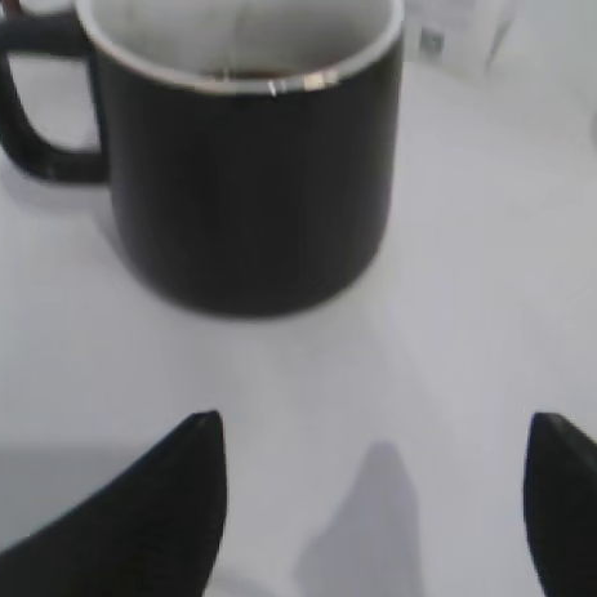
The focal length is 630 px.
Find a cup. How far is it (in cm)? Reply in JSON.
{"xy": [246, 112], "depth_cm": 14.2}
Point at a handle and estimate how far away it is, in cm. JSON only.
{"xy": [54, 35], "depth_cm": 16.3}
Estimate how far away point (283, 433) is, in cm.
17.7
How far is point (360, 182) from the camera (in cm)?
17.6
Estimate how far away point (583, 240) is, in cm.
23.5
